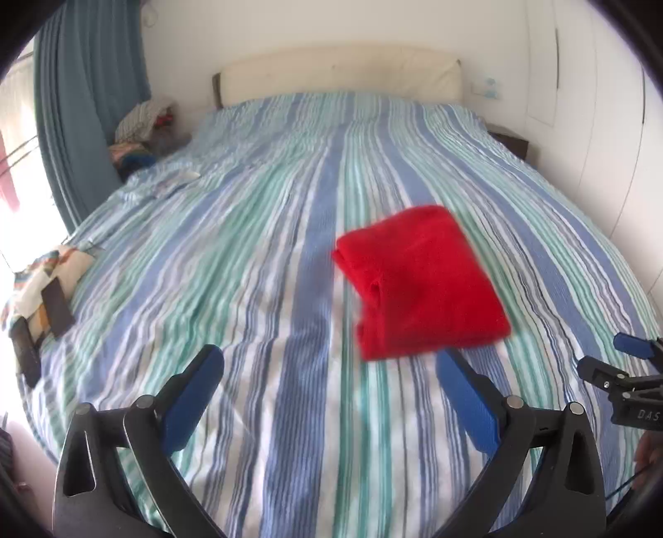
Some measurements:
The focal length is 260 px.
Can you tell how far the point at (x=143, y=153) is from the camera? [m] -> ~1.421 metres
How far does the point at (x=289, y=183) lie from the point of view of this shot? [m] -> ~0.608 metres
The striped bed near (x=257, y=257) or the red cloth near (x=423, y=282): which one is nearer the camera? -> The red cloth
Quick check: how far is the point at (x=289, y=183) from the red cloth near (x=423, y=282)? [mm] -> ~449 millimetres
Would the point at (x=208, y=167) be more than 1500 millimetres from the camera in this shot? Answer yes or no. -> No
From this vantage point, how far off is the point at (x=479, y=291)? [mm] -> ~268 millimetres
